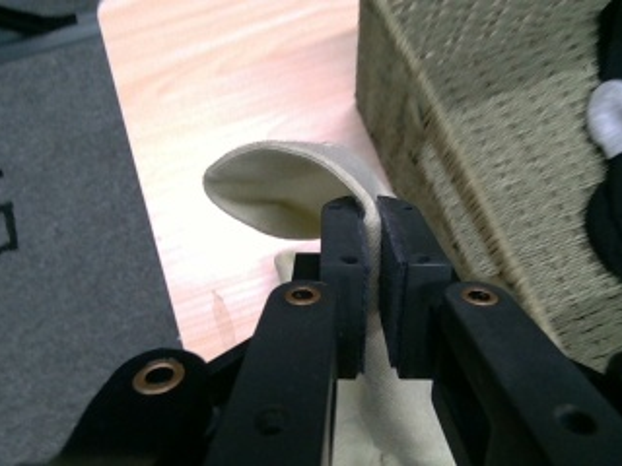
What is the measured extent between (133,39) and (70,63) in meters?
0.936

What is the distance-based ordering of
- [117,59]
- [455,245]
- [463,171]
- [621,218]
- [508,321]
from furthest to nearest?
[117,59]
[621,218]
[455,245]
[463,171]
[508,321]

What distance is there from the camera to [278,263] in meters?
0.299

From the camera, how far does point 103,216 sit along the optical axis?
1009 millimetres

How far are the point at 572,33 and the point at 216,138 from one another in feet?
0.999

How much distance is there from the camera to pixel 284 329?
0.223 ft

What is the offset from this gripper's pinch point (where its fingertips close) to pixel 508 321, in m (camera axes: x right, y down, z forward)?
(0.015, 0.013, -0.043)

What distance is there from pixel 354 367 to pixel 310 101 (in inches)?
11.21

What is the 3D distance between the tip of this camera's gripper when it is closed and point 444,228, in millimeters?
143

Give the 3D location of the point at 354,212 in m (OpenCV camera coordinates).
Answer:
(0.012, -0.005, 0.113)

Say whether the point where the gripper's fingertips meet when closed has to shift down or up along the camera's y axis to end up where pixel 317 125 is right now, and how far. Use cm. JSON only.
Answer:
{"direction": "up", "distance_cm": 8.7}

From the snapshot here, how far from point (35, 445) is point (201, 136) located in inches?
34.73

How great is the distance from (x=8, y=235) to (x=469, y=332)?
118.8cm

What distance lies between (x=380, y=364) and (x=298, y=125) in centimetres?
24.8

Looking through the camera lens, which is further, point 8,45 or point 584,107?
point 8,45

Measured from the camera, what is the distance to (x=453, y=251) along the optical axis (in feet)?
0.776

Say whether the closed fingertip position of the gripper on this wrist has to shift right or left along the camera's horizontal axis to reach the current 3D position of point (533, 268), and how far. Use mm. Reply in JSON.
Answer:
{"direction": "right", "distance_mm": 139}

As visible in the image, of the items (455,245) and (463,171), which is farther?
(455,245)

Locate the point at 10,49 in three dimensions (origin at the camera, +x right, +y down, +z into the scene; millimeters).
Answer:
(-780, -480, 1147)

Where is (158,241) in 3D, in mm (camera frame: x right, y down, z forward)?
(-110, 6, 315)

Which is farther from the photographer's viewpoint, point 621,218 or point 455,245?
point 621,218

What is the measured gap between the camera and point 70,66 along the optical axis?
1124 millimetres

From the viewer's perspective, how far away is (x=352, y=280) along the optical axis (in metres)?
0.085

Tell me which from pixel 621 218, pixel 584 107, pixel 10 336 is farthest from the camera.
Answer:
pixel 10 336

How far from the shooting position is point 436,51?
310mm

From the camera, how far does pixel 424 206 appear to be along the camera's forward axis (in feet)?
0.848

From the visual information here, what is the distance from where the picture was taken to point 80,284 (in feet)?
3.181
